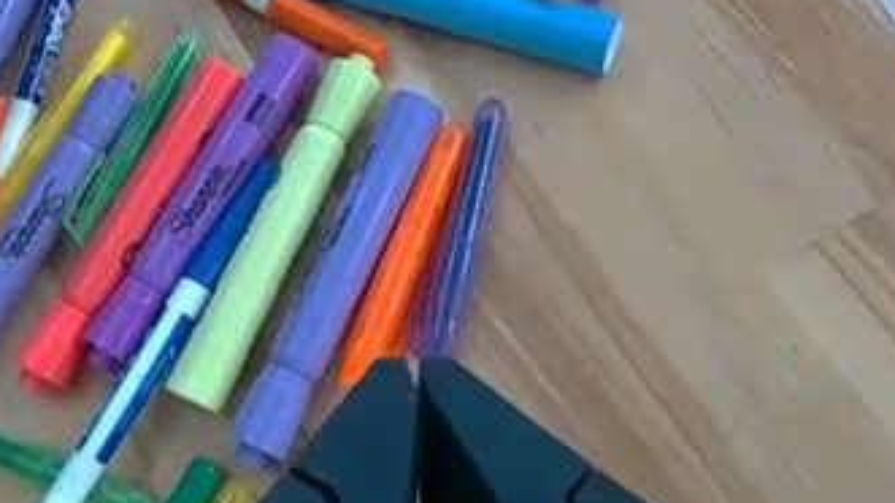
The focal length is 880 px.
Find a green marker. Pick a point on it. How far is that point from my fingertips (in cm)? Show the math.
Where the fingertips would meet: pixel (423, 391), depth ≈ 10.9 cm
Green marker: pixel (204, 377), depth ≈ 25.2 cm
Ahead = object depth - fingertip depth = 25.2 - 10.9 = 14.3 cm
Right of the fingertips ≈ -4.9 cm
Down from the fingertips ≈ 2.0 cm
Straight-line distance = sqrt(ahead^2 + right^2 + down^2) = sqrt(14.3^2 + (-4.9)^2 + 2.0^2) = 15.2 cm
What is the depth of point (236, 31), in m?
0.314
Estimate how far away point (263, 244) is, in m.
0.263
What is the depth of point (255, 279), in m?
0.260
